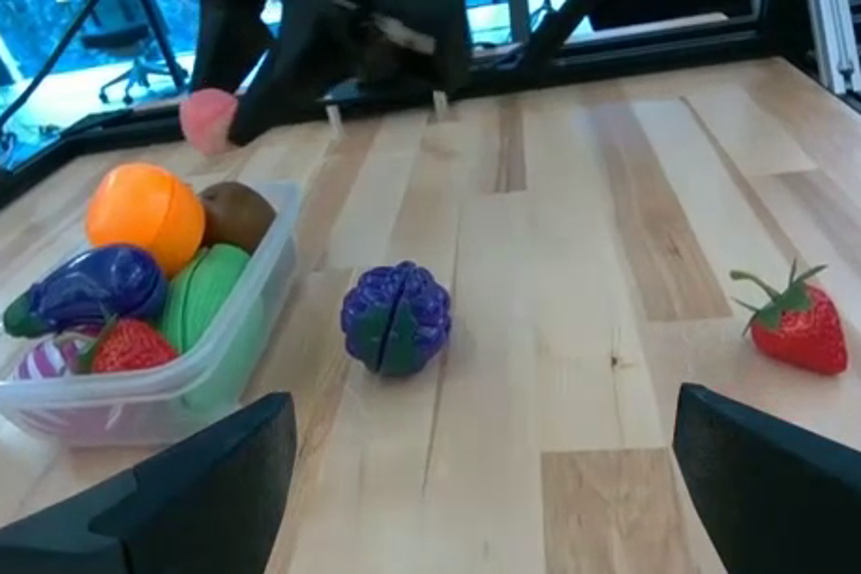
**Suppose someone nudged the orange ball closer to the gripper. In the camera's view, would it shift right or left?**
right

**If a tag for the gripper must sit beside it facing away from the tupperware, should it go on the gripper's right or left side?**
right

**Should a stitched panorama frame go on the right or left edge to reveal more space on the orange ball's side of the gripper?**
left

